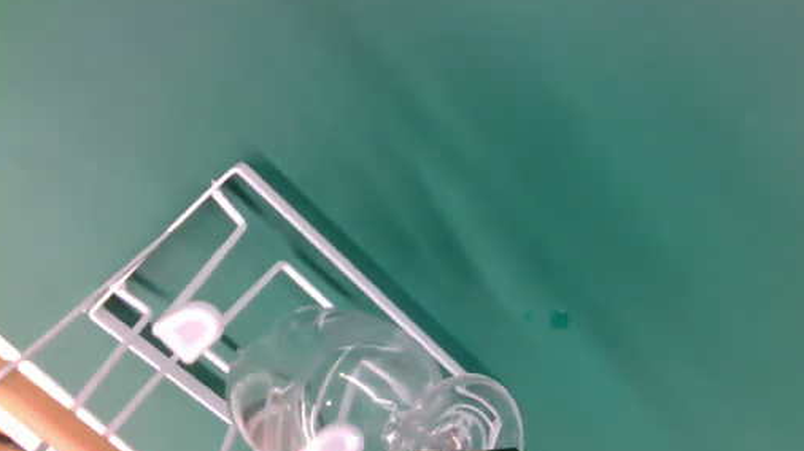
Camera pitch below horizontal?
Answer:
Approx. 72°
